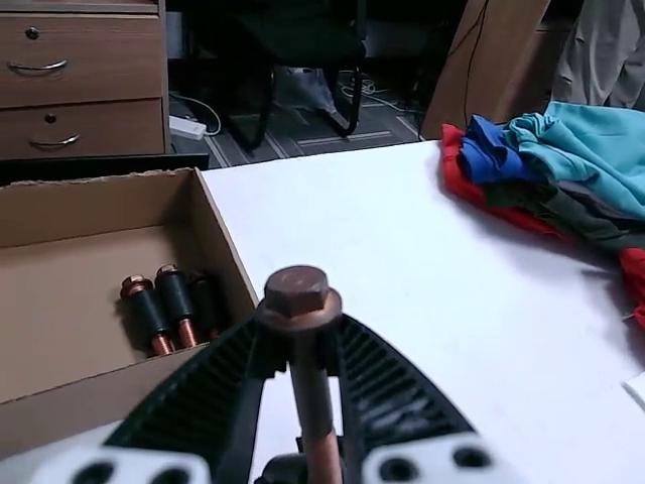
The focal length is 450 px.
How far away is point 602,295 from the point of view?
402 millimetres

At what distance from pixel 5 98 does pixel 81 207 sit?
2.916ft

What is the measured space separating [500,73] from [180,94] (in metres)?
1.345

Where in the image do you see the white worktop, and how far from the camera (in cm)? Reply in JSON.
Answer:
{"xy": [403, 262], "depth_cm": 39.0}

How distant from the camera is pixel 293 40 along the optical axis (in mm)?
1642

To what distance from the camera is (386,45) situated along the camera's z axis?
8.282ft

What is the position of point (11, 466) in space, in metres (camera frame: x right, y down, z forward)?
(-0.156, 0.112, 0.226)

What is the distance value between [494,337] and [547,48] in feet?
5.710

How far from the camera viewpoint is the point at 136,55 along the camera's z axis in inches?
42.43

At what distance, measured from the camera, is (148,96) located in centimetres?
115.4

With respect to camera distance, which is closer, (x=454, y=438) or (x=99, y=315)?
(x=454, y=438)

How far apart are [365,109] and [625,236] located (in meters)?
1.969

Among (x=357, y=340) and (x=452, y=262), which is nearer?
(x=357, y=340)

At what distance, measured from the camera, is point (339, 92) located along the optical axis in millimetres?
2327

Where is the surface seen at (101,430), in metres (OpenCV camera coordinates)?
(-0.124, 0.105, 0.255)

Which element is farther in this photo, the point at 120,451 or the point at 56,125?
the point at 56,125

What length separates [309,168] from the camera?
475 mm

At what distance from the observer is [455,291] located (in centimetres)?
37.4
